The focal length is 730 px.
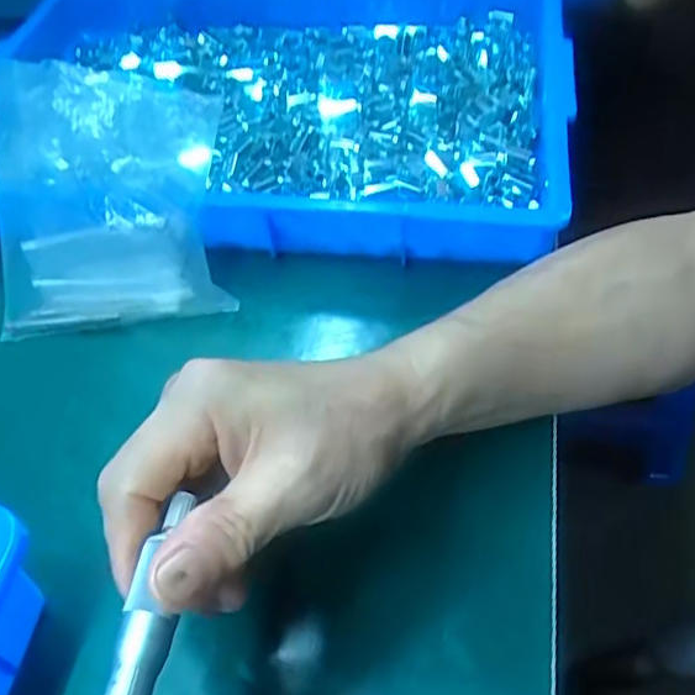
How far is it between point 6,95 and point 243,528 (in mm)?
295

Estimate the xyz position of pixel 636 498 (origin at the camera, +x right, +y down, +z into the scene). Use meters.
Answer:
(0.181, 0.094, 0.454)

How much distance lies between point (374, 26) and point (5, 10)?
34.4 cm

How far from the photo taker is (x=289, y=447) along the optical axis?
9.77 inches

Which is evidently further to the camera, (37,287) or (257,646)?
(37,287)

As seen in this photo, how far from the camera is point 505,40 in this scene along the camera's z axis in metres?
0.56

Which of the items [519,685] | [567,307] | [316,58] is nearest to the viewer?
[519,685]

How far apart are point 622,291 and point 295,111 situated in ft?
0.91

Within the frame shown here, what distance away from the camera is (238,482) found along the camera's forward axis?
24.2 cm

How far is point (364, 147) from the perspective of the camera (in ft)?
1.63

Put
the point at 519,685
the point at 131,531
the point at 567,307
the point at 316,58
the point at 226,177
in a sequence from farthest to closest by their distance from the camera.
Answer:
the point at 316,58, the point at 226,177, the point at 567,307, the point at 519,685, the point at 131,531

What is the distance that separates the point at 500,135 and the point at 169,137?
22.9cm

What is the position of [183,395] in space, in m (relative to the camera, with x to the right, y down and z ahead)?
(-0.056, 0.016, 0.246)

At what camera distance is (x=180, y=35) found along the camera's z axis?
0.60 metres

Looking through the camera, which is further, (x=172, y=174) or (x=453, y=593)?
(x=172, y=174)

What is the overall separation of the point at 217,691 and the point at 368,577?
0.252 feet

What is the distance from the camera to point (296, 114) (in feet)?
1.69

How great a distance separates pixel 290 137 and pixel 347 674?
35.0 cm

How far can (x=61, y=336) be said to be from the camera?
1.418 feet

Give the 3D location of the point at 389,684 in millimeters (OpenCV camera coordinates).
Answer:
(17, 137, 290)

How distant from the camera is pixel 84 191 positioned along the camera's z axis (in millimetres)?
386

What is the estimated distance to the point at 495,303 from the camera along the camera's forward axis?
32.0cm

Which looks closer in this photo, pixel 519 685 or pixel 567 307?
pixel 519 685
